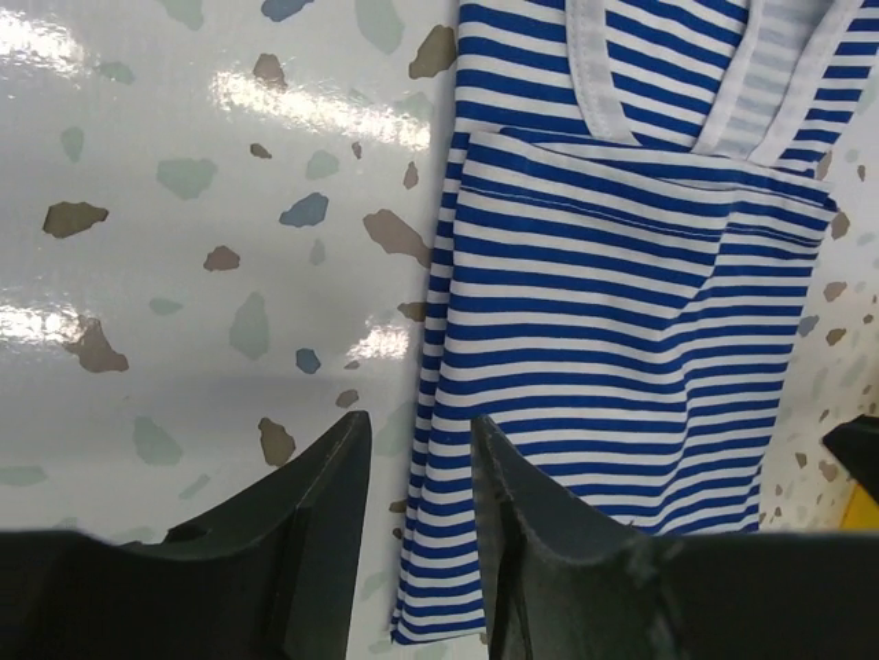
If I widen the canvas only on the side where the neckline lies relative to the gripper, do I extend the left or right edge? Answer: Right
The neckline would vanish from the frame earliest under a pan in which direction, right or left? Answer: Left
